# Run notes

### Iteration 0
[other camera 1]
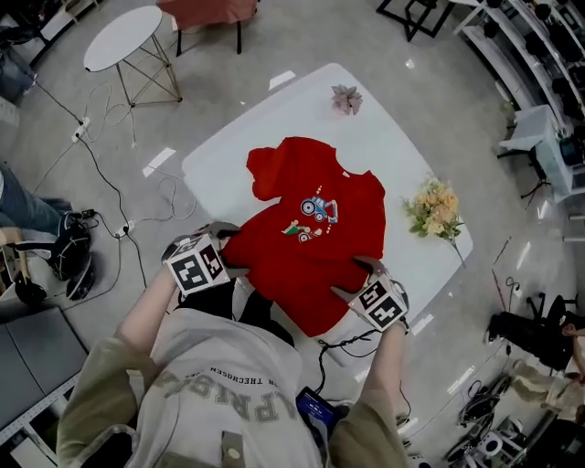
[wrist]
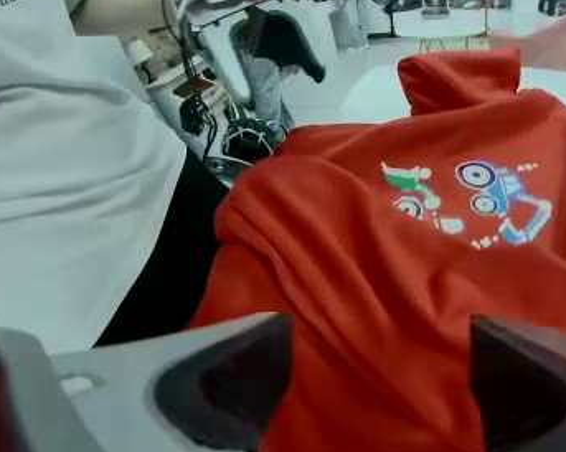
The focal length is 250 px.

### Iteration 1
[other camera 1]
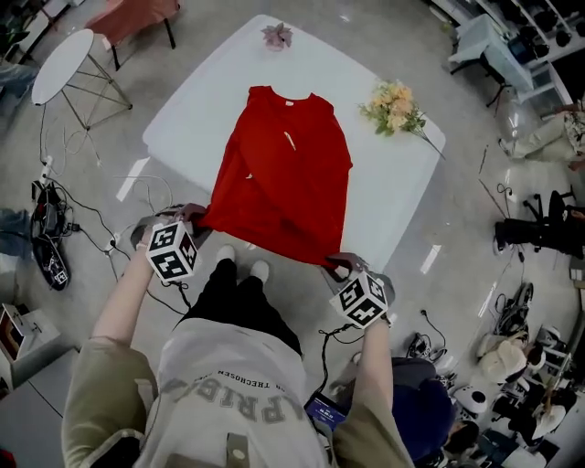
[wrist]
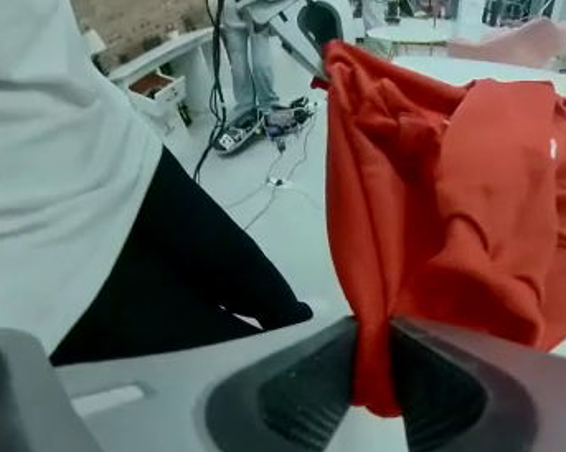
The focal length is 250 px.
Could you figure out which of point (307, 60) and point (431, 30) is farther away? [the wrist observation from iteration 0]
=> point (431, 30)
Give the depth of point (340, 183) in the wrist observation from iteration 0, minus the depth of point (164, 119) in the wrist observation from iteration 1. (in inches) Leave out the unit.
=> -64.7
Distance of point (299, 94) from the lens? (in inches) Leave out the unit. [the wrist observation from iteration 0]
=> 93.7
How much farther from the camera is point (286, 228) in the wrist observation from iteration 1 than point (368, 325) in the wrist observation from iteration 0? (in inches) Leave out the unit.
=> 44.8
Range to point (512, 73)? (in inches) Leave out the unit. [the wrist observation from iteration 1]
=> 12.6
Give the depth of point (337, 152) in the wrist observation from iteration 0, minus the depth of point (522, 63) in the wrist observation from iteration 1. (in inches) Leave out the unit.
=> -21.4
